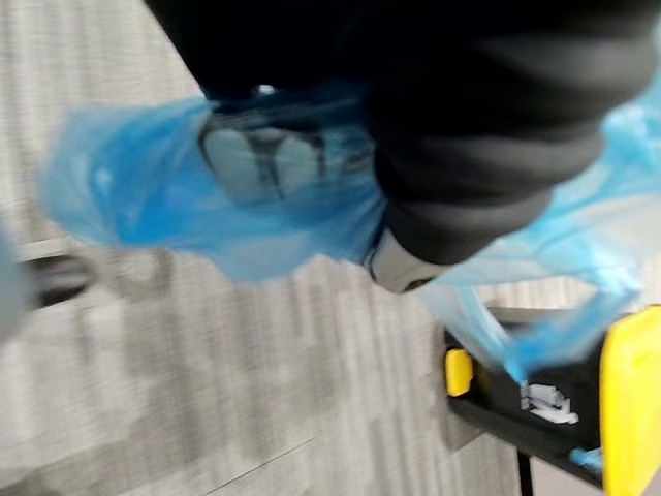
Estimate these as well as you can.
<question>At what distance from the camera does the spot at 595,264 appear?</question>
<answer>Around 10.9 centimetres</answer>
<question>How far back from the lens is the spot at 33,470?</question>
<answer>Around 44.4 centimetres</answer>
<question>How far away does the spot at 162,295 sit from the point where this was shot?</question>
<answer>Around 54.9 centimetres</answer>
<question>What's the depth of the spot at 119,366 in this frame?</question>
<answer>Around 51.0 centimetres</answer>
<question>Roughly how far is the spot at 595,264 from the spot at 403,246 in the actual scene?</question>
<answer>Around 7.9 centimetres</answer>
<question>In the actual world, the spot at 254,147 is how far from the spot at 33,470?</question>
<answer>Around 64.8 centimetres</answer>
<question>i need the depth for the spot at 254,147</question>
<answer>Around 9.4 centimetres</answer>
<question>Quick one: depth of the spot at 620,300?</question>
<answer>Around 13.8 centimetres</answer>
